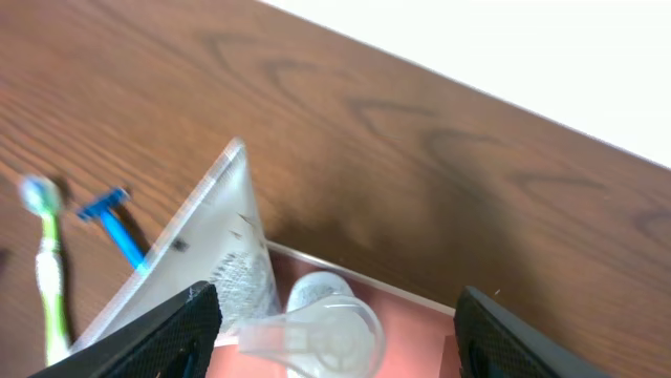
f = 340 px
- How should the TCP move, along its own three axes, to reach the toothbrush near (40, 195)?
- It's 256 millimeters left, 57 millimeters down and 191 millimeters forward.
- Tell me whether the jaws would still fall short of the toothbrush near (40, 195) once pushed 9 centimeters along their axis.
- yes
